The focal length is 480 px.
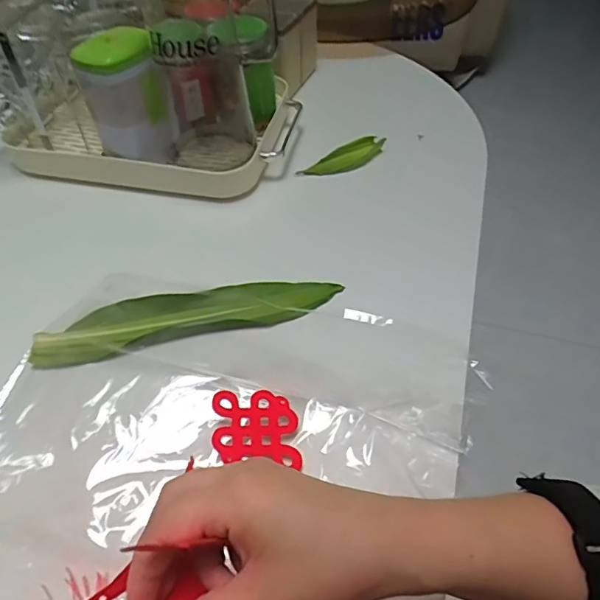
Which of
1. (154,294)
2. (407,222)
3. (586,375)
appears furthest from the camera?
(586,375)

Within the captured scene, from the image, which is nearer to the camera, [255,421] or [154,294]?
[255,421]

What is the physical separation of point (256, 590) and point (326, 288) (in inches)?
12.28

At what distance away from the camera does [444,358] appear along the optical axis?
35.1 centimetres

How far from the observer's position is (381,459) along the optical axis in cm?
36.2

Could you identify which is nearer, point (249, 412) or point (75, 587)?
point (75, 587)

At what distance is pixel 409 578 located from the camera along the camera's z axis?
19.6 centimetres

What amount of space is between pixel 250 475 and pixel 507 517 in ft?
0.397

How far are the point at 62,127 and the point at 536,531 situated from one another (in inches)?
25.40

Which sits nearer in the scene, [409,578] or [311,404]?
[409,578]

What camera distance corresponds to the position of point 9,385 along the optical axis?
1.265ft

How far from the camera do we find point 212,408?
1.238 ft

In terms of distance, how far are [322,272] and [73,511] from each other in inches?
21.90

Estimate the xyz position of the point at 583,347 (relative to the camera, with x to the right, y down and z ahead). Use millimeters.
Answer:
(518, 87, 878)

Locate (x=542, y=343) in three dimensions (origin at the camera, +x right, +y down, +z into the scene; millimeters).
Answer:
(453, 82, 899)

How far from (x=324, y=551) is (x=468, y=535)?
2.57 inches

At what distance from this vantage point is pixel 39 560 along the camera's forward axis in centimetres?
32.3

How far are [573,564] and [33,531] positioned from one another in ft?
1.094

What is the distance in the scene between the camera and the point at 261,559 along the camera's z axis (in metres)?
0.196

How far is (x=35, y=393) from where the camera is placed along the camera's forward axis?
38.2 cm

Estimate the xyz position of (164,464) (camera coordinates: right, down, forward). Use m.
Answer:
(-0.099, 0.120, 0.352)

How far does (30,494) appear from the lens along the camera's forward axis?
35.0cm

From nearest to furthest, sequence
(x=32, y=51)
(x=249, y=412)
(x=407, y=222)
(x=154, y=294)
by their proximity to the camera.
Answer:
(x=249, y=412)
(x=154, y=294)
(x=32, y=51)
(x=407, y=222)
